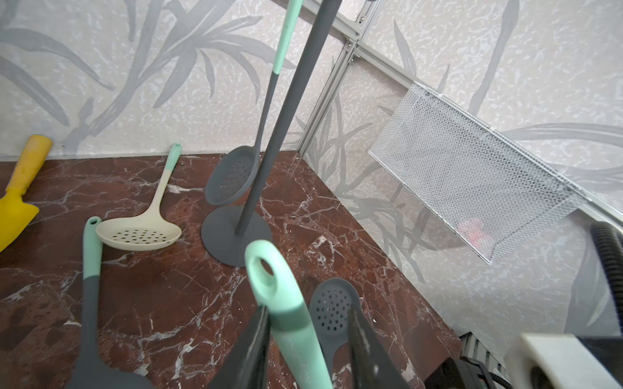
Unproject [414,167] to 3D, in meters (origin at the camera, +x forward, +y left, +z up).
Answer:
(0.574, -0.273, 0.065)

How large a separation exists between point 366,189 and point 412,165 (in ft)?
0.555

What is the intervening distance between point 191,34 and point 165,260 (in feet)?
1.271

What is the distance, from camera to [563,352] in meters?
0.088

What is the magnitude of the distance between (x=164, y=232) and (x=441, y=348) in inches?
24.04

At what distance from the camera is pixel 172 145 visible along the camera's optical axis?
52.5cm

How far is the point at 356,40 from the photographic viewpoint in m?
0.632

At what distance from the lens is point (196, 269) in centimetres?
36.1

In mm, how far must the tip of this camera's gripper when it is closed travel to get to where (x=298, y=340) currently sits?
14

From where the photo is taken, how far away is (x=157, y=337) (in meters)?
0.281

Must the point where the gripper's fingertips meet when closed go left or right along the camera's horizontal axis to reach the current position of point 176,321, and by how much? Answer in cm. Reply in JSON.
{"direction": "left", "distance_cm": 18.6}

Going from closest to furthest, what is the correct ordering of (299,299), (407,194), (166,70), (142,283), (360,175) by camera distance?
(299,299) → (142,283) → (166,70) → (407,194) → (360,175)

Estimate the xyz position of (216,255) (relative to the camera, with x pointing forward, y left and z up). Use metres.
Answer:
(0.388, 0.166, -0.103)

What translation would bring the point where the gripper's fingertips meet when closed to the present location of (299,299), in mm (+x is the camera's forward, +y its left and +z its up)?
(0, 5, 7)

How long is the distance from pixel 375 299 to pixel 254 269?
0.472m

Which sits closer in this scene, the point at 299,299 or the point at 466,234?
the point at 299,299

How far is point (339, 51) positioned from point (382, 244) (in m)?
0.576

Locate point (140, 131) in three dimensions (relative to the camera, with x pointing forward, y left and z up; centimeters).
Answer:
(46.4, 36.1, 12.4)

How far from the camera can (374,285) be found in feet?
1.720

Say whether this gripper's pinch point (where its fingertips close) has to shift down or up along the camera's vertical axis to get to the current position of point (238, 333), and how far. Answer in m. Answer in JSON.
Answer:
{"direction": "down", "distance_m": 0.146}

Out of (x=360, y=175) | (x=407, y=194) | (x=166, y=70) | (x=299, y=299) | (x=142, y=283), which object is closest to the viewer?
(x=299, y=299)

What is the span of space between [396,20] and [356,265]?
615 mm

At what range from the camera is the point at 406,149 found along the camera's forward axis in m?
0.562

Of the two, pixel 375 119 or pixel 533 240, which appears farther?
pixel 375 119

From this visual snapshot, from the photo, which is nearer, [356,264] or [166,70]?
[166,70]

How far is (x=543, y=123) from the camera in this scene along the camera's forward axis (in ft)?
1.434

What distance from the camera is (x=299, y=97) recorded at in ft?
0.924
